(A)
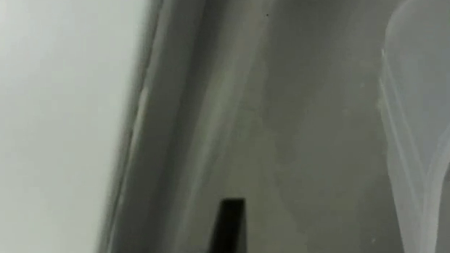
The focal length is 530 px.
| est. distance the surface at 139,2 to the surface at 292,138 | 7.3 inches |
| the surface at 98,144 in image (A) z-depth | 9.4 inches |
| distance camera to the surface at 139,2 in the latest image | 8.4 inches |
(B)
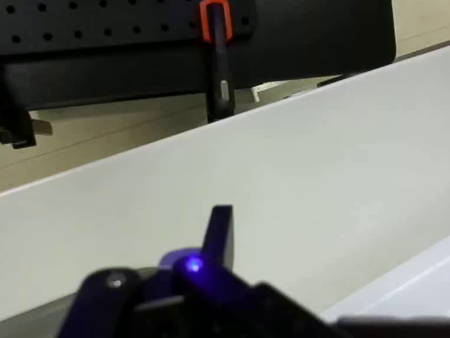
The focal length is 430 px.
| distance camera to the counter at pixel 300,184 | 16.2 inches |
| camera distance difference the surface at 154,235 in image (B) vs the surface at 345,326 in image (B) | 12.0 inches |
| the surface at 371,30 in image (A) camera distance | 13.2 inches |
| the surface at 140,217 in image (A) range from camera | 13.0 inches |
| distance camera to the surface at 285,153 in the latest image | 16.1 inches |
